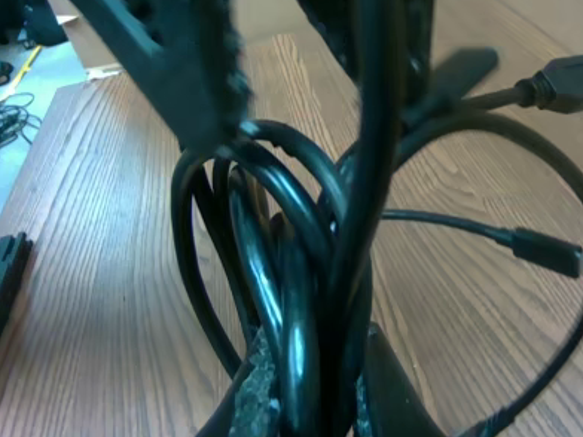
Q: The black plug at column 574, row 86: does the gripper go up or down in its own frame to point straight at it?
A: Up
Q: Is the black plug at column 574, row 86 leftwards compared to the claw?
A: No
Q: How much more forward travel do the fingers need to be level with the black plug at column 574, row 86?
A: 2.5 inches
